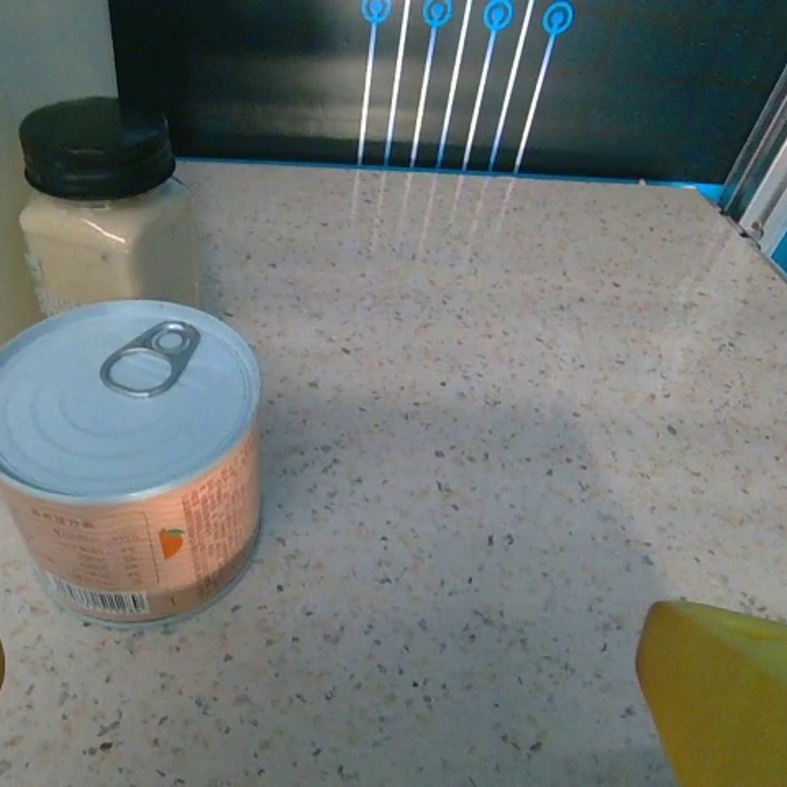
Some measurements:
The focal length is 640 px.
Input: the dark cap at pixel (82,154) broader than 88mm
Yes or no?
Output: no
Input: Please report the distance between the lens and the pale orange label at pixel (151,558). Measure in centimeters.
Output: Depth: 16.3cm.
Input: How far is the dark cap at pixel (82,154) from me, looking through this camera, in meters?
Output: Maybe 0.171m.
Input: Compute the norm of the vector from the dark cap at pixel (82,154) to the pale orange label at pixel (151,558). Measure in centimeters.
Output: About 10.8cm, straight-line.
